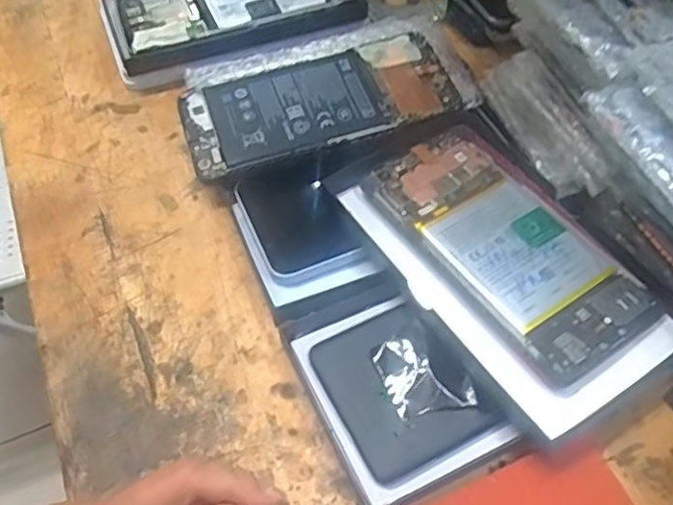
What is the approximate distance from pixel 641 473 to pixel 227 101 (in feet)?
0.979

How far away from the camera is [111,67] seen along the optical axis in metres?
0.458

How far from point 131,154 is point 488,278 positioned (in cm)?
24.1

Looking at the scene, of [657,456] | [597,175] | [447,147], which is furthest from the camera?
[447,147]

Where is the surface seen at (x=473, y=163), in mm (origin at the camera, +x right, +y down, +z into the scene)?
(77, -50, 363)

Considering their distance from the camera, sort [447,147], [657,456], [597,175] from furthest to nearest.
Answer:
[447,147]
[597,175]
[657,456]

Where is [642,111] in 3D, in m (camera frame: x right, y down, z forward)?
(0.131, -0.060, 0.275)

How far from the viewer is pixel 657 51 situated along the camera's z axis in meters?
0.273

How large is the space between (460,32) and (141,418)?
0.351m

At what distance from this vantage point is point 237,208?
0.378 meters

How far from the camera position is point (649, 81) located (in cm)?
26.8

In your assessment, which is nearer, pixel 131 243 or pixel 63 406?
pixel 63 406

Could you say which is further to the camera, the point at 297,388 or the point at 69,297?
the point at 69,297

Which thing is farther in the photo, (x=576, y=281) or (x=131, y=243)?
(x=131, y=243)

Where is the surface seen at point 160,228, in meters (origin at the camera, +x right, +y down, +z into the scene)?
(-0.102, -0.014, 0.378)

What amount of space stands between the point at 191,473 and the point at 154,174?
20.4cm

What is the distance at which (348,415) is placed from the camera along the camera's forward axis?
30.3 cm

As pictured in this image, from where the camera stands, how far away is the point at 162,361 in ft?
1.073

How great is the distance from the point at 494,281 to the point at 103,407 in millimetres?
198

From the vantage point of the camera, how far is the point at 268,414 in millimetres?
310

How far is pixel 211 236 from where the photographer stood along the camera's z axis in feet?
1.224

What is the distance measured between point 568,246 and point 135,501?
0.232m

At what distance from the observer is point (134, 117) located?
437mm
